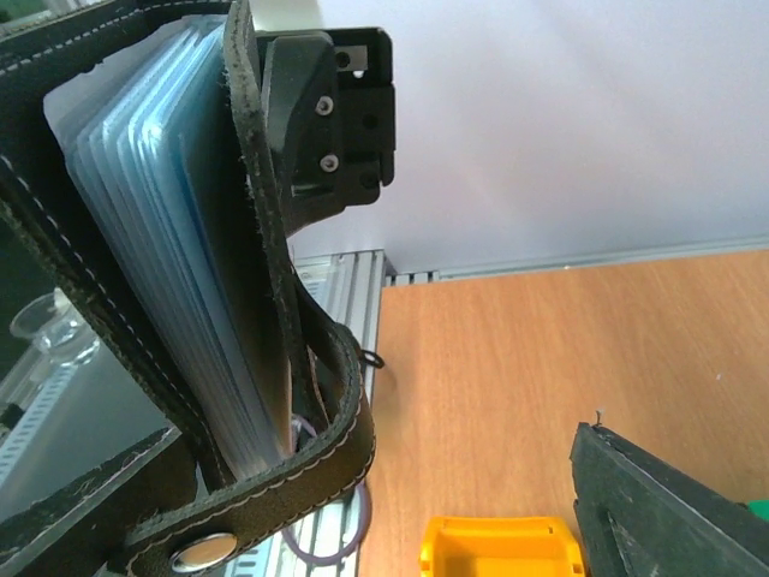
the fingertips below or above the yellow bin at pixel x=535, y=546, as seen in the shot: above
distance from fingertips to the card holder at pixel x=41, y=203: 7.2 cm
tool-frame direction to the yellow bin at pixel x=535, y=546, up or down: down
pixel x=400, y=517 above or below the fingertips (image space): below
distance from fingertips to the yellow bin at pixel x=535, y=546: 38.7 cm
